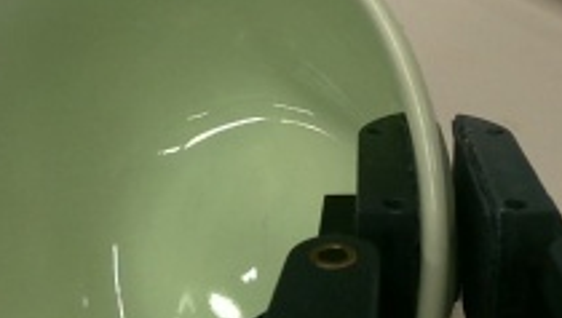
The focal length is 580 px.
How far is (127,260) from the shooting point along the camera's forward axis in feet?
0.49

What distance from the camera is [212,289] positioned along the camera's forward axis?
0.15 metres

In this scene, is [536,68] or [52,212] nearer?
[52,212]

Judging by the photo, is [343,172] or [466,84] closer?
[343,172]

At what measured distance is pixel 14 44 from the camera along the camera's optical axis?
112 millimetres

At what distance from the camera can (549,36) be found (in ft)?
0.56

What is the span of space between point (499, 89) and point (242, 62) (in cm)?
8.8

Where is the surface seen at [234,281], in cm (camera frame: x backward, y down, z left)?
(-14.4, 2.9, 1.0)

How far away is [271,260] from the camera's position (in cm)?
14.0

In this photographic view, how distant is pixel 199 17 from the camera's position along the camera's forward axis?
113 mm

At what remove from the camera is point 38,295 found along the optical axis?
13.6 cm

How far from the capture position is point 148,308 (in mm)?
151

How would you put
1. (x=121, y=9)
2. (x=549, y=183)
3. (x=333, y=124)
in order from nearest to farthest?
(x=121, y=9) < (x=333, y=124) < (x=549, y=183)

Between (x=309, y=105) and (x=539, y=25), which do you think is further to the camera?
(x=539, y=25)

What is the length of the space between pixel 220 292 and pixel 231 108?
0.146 ft

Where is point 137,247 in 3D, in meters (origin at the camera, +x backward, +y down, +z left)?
(-0.148, 0.021, 0.033)

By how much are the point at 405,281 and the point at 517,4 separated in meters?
0.14

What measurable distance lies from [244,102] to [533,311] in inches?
3.36

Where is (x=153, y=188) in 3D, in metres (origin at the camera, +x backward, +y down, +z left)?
(-0.147, 0.007, 0.029)

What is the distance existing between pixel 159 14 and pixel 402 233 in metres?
0.07

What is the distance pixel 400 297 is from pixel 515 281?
0.047 ft

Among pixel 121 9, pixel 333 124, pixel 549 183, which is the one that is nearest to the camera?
pixel 121 9

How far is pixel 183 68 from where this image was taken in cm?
12.7
